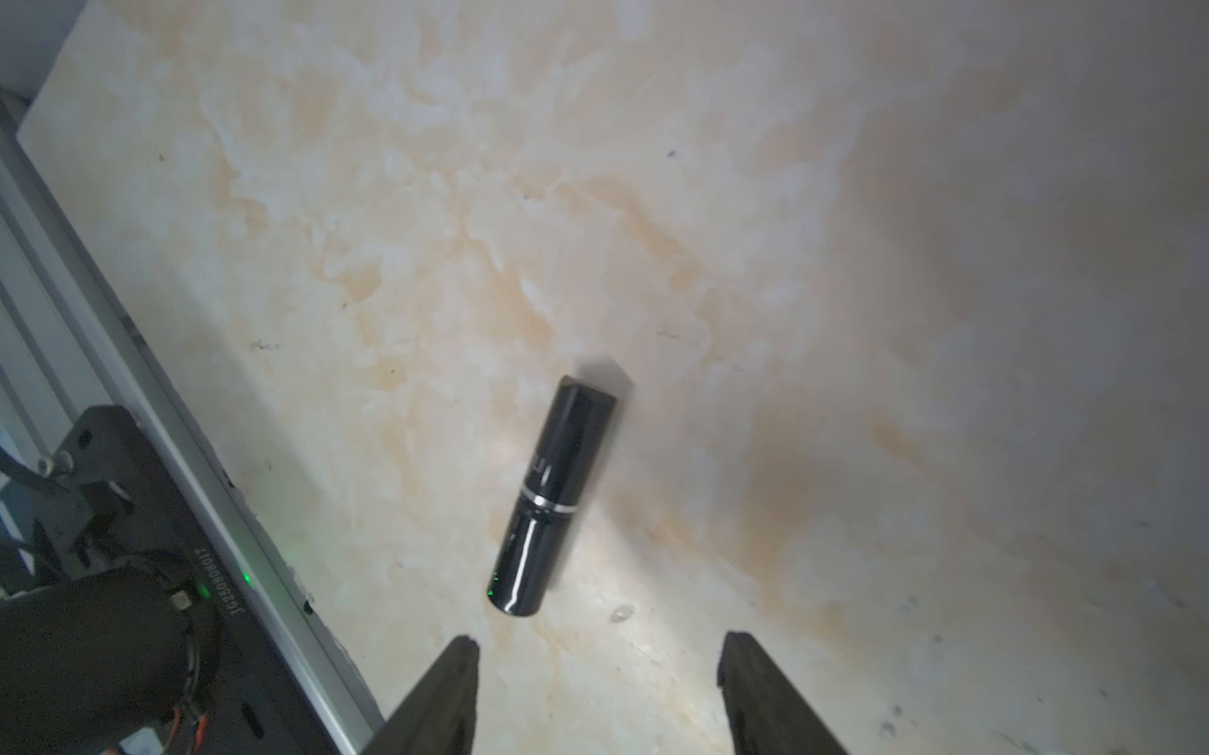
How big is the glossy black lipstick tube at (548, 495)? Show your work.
True span ~ 7.6 cm
Opposite edges: (505, 612), (589, 386)
Apparent span = sqrt((589 - 505)**2 + (612 - 386)**2) = 241 px
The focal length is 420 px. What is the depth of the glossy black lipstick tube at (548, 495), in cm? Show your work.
Depth = focal length * true span / apparent span = 420 * 7.6 / 241 = 13.2 cm
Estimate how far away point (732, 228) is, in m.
0.135
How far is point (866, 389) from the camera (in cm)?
12.8
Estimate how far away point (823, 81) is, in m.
0.127
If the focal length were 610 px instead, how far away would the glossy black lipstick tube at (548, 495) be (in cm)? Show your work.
Depth = focal length * true span / apparent span = 610 * 7.6 / 241 = 19.2 cm
